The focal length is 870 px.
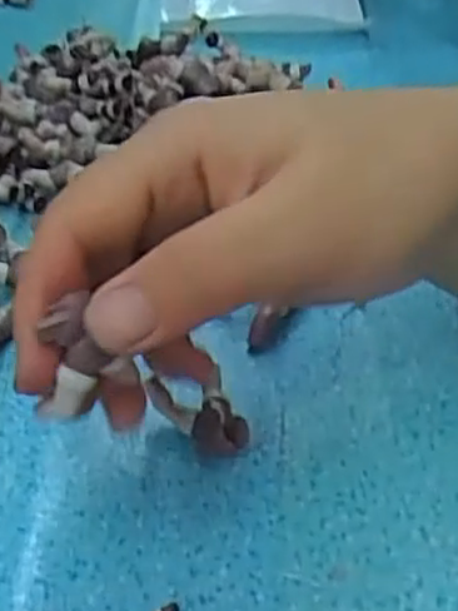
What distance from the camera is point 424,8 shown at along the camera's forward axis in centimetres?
55.8

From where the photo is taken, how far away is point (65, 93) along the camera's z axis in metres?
0.40

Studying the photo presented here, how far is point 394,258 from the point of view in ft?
0.69

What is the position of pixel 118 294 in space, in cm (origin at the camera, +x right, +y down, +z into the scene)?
(-2.5, -0.2, 19.6)

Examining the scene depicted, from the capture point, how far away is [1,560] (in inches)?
9.40

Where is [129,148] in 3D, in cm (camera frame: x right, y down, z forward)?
(-2.4, -3.7, 21.0)

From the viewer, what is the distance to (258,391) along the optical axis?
295 millimetres

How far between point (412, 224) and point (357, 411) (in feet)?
0.32

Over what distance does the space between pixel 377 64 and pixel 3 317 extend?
279 millimetres

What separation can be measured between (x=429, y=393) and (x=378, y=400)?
0.02 m

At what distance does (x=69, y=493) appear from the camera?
0.26 meters

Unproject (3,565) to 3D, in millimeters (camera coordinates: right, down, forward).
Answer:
(-64, 74, 237)

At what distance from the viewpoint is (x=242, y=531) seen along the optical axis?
252 mm

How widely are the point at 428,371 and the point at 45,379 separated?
0.15m

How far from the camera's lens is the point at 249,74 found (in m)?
0.42

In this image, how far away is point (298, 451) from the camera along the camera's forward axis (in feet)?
0.91
